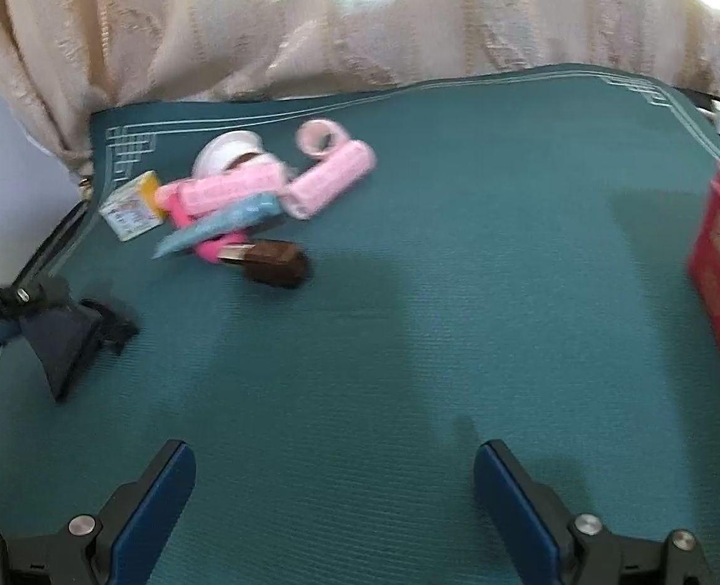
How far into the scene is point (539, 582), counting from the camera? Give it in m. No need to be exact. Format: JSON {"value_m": 0.06}
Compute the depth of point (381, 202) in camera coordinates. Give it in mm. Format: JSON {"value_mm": 248}
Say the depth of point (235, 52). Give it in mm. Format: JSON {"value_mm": 392}
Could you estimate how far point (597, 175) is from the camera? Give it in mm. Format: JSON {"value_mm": 216}
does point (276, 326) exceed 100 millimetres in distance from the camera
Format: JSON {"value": true}
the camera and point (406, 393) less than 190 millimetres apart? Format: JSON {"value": true}
